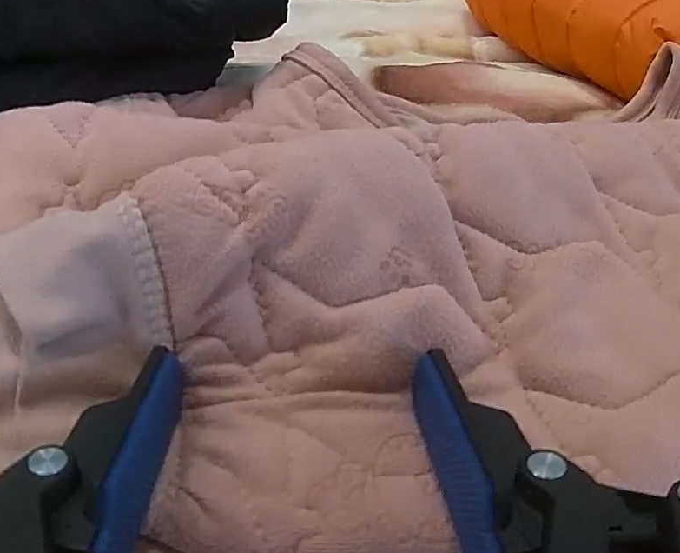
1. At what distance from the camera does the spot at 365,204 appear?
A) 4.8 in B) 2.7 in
A
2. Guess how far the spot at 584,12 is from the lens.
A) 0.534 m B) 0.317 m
B
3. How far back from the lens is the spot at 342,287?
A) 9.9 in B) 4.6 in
B
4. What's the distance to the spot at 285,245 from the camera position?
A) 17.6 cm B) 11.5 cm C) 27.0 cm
B
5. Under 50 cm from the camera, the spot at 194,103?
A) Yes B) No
A
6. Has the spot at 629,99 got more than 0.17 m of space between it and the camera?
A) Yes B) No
A
